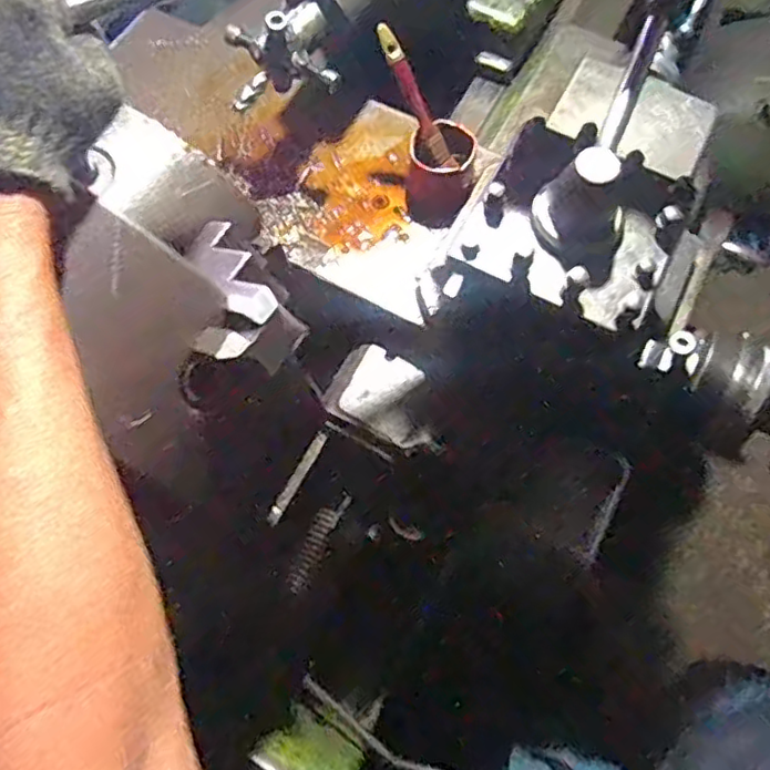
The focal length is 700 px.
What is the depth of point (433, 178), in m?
0.654
